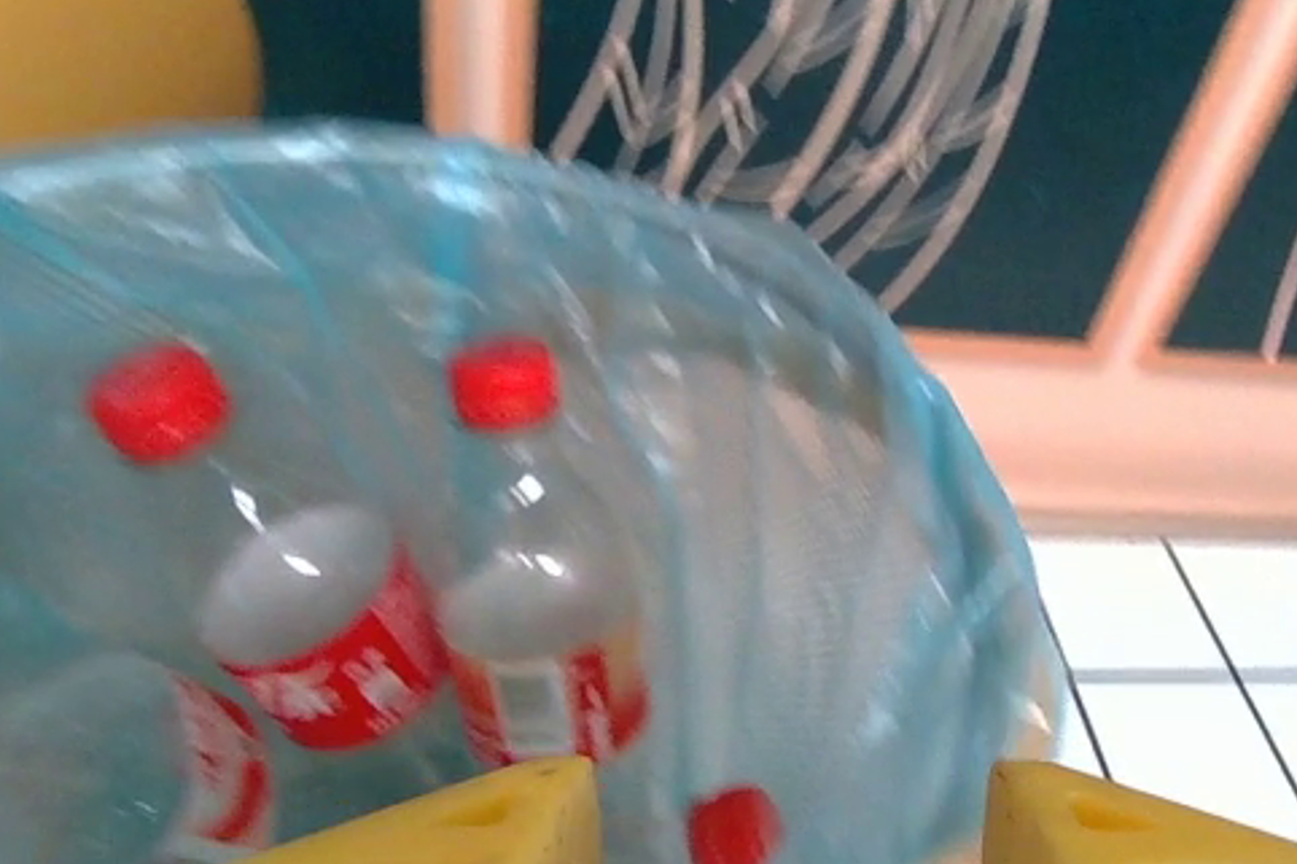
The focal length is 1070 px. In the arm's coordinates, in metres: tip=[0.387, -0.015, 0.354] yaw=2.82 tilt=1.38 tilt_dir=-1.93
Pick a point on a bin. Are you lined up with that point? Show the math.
Bin: at (953, 496)
Going straight down, the gripper lands: below the image
Error right in the image ≈ 0.043 m
Error up in the image ≈ 0.105 m
Image right, in the arm's axes = (cos(yaw), sin(yaw)) = (cos(2.82), sin(2.82)) = (-0.949, 0.316)
Image up, in the arm's axes = (-sin(yaw), cos(yaw)) = (-0.316, -0.949)
Move = error right · image right + error up · image up = 0.043 · (-0.949, 0.316) + 0.105 · (-0.316, -0.949) = (-0.074, -0.086) m
New position = tip + move = (0.387, -0.015) + (-0.074, -0.086) = (0.313, -0.101) m
Length of the move = √((-0.074)² + (-0.086)²) = 0.113 m
Lined up (within 0.02 m)? 0.113 ≥ 0.02, so no
